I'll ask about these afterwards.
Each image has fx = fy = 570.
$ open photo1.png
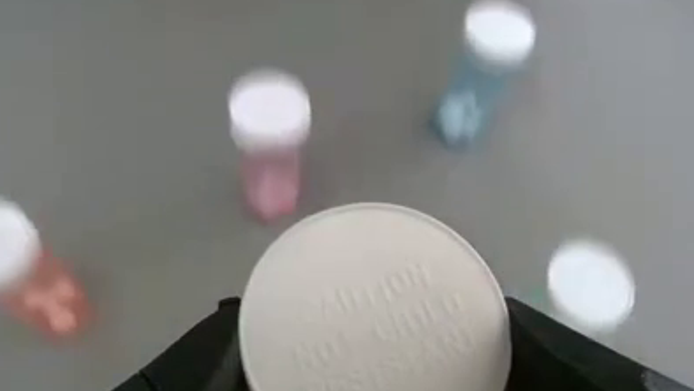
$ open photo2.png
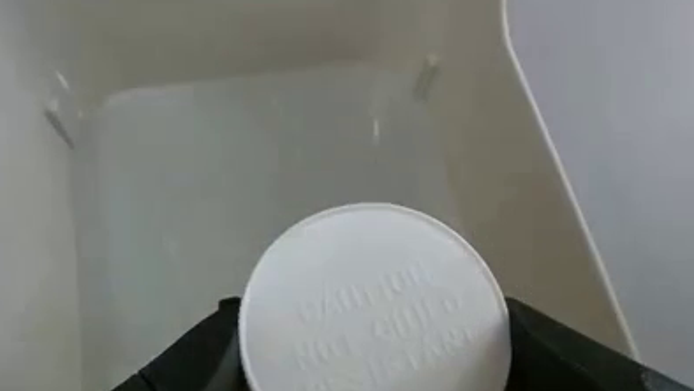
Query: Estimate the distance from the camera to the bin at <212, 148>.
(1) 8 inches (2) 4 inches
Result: (1)
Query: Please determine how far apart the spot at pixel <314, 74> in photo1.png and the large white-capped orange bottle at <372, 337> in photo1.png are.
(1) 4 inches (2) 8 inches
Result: (2)
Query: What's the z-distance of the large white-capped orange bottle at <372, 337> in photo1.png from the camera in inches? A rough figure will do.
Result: 4 inches
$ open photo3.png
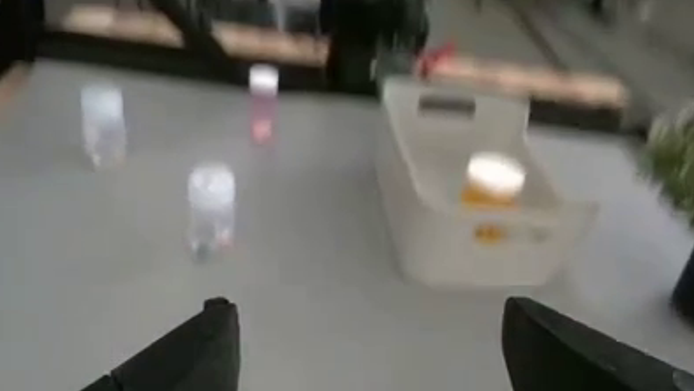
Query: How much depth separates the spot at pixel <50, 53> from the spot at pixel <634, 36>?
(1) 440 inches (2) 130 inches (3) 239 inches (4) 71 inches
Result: (2)
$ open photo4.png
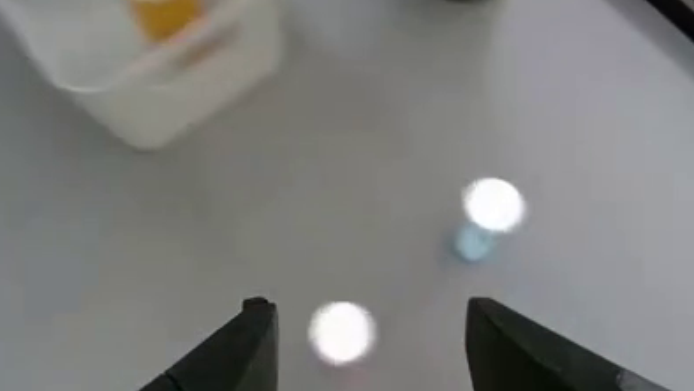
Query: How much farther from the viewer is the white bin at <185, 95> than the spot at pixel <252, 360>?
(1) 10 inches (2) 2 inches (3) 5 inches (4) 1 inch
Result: (1)
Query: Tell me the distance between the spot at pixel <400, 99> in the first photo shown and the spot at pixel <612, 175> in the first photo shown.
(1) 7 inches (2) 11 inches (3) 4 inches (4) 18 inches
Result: (3)
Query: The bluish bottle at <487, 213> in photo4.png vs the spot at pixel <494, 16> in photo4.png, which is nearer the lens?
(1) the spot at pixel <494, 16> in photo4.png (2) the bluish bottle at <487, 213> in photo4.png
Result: (2)
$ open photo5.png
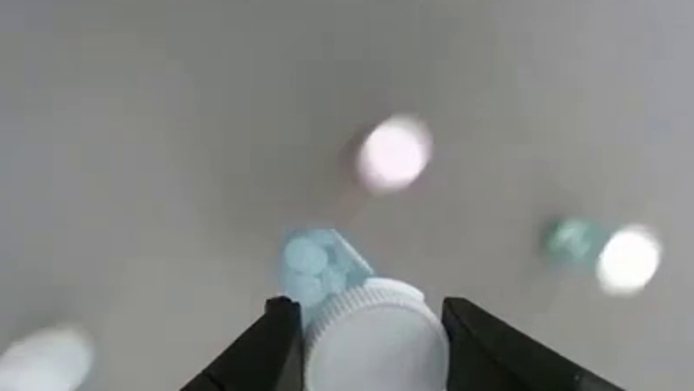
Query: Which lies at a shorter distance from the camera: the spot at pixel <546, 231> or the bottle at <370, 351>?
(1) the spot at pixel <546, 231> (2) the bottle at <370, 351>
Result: (2)
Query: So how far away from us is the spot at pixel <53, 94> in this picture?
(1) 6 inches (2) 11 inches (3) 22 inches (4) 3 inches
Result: (2)
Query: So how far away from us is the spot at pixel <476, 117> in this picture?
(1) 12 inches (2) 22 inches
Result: (1)
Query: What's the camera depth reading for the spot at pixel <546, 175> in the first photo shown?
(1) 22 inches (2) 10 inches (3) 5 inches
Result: (2)
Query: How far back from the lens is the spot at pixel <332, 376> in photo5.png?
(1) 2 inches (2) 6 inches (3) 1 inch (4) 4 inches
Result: (4)
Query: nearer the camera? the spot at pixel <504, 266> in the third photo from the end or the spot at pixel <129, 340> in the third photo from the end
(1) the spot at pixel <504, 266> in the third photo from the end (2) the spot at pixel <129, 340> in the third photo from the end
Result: (2)
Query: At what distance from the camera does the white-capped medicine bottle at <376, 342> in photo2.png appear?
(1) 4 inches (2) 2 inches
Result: (1)
